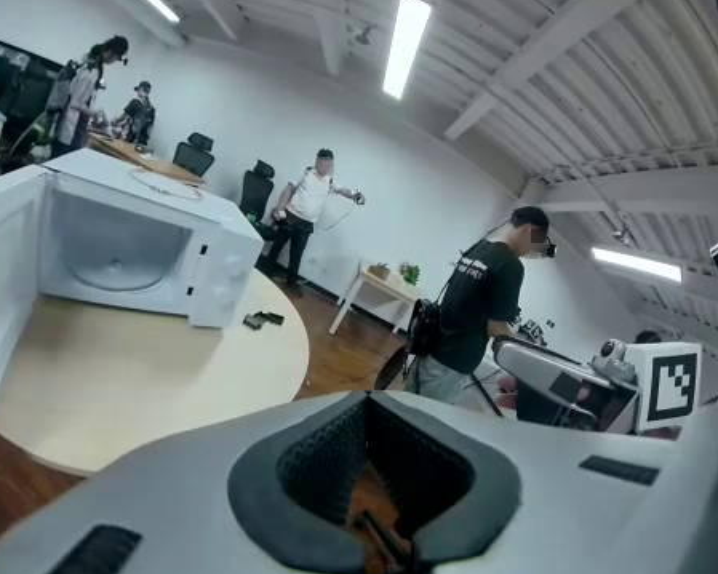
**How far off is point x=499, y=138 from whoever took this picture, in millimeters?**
2498mm

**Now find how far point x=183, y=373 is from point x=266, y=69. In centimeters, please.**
386.4cm

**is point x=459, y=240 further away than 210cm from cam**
yep

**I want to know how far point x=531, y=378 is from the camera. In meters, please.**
0.166m

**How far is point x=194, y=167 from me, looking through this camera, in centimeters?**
243.7cm

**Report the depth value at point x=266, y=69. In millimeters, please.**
2474mm

